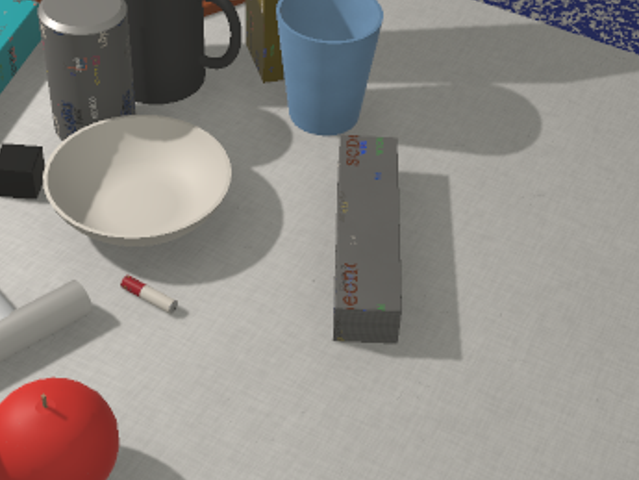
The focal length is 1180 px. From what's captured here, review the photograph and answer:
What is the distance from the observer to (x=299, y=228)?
923mm

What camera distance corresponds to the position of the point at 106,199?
0.932m

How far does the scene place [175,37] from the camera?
3.217 ft

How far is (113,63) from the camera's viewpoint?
0.923m

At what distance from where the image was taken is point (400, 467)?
0.770 metres

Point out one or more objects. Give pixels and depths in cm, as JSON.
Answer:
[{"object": "battery", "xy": [149, 293], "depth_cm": 85.6}, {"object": "box", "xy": [367, 241], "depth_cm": 86.5}]

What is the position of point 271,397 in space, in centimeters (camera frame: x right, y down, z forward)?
(-3.2, 10.7, 80.7)

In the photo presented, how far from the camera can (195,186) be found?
0.940 meters

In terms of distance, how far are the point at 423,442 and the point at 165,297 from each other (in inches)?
8.37

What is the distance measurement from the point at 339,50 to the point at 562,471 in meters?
0.368

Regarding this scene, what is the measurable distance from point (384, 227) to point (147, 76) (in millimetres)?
263

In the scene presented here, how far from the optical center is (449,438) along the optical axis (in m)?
0.788

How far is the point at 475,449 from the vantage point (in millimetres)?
782

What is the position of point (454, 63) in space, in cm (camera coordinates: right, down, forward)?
(12.5, -16.3, 108.5)
